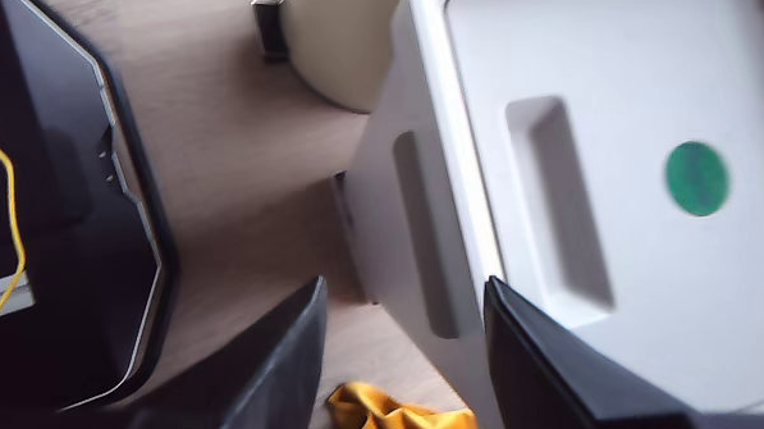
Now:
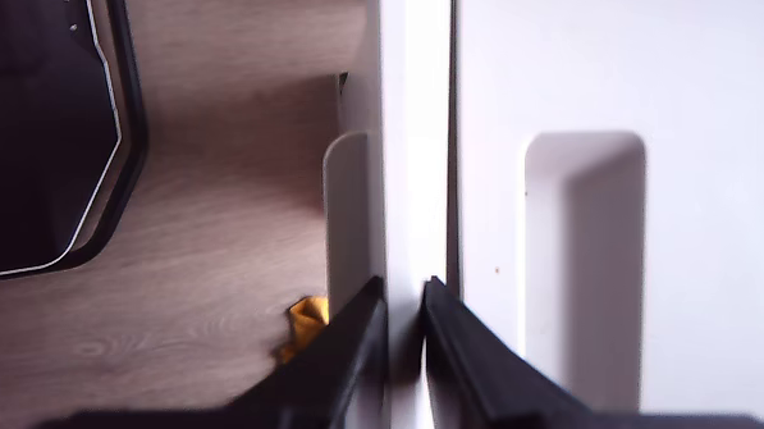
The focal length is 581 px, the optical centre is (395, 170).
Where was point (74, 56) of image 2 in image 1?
[113, 202]
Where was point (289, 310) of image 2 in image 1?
[328, 401]
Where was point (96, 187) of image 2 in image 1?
[144, 312]
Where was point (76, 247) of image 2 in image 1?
[130, 375]
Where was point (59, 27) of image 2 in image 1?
[97, 180]
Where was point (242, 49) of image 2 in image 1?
[247, 172]
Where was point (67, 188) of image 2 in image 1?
[120, 317]
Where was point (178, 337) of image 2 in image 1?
out of view
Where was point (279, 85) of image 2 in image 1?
[283, 195]
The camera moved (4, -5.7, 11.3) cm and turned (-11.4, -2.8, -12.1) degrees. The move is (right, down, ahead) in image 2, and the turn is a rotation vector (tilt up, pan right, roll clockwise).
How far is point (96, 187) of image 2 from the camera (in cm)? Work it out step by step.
Same point in image 1: (144, 312)
Lens distortion: small
Corrected for the turn = (144, 312) rotated by (11.4, 2.8, 12.1) degrees = (170, 143)
Shift in x = 170 - 96 = 74 px
Pixels from centre = 170 - 395 = -225 px
Depth = (focal length * move right - pixels from centre * move ahead) / shift = (581 * 4 - (-225) * 11.3) / 74 = (2324 - (-2542.5)) / 74 = 4866.5 / 74 = 65.8 cm
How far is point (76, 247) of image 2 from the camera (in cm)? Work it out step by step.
Same point in image 1: (130, 375)
Lens distortion: small
Corrected for the turn = (130, 375) rotated by (11.4, 2.8, 12.1) degrees = (150, 197)
Shift in x = 150 - 76 = 74 px
Pixels from centre = 150 - 395 = -245 px
Depth = (focal length * move right - pixels from centre * move ahead) / shift = (581 * 4 - (-245) * 11.3) / 74 = (2324 - (-2768.5)) / 74 = 5092.5 / 74 = 68.8 cm
